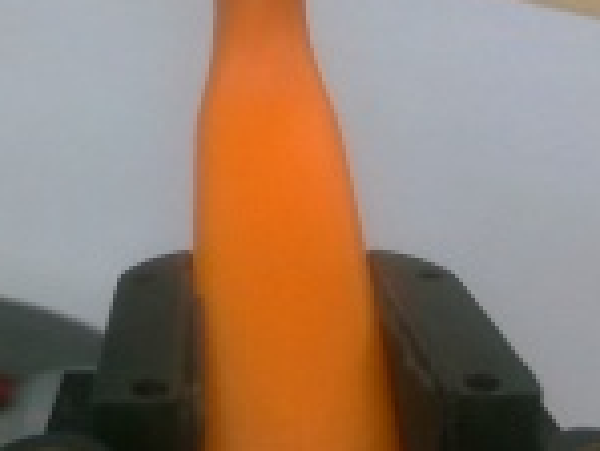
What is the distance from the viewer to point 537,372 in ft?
0.73

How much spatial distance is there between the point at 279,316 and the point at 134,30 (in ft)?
0.94

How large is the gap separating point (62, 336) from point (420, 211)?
12.0 centimetres

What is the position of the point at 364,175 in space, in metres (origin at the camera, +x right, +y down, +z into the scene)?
(0.020, -0.016, 0.284)

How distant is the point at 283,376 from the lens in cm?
9.0

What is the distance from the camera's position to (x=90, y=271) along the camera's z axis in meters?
0.24

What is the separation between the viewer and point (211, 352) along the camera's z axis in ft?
0.31

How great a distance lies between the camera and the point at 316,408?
0.286ft

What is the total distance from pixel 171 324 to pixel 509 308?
0.17 m

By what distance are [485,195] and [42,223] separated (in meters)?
0.14

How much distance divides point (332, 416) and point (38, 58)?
28.6 cm

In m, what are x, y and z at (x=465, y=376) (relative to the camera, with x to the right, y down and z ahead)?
(0.014, 0.013, 0.079)

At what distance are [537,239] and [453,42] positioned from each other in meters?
0.12

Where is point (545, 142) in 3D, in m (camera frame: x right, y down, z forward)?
(0.081, -0.027, 0.303)

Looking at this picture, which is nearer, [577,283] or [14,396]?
[14,396]

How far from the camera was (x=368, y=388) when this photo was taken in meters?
0.09

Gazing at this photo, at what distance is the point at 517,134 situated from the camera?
0.31 m

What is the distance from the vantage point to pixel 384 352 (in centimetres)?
9.5

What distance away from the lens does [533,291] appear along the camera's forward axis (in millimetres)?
245
